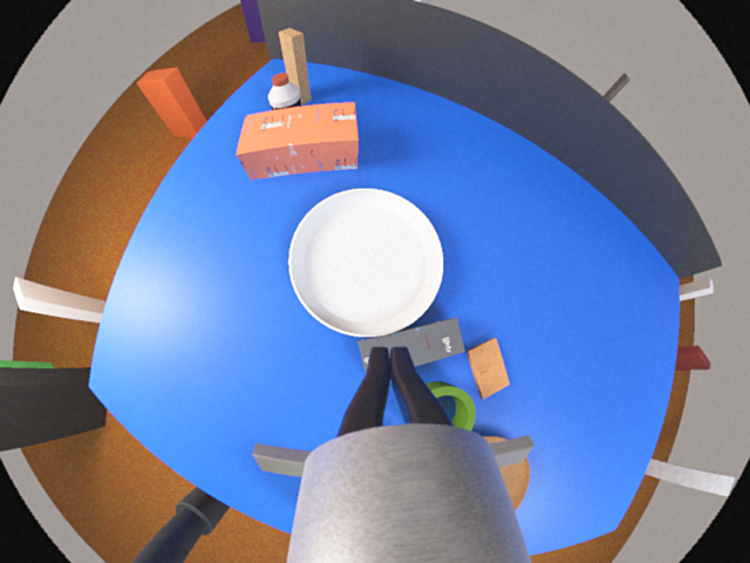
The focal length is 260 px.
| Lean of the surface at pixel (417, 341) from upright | 90 deg |
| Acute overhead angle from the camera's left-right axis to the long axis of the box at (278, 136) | 6 deg |
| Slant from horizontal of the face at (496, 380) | 0 deg |
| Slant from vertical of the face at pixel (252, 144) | 89 deg |
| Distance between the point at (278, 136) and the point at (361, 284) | 28.3 centimeters |
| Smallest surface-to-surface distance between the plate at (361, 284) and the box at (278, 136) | 6.3 centimeters |
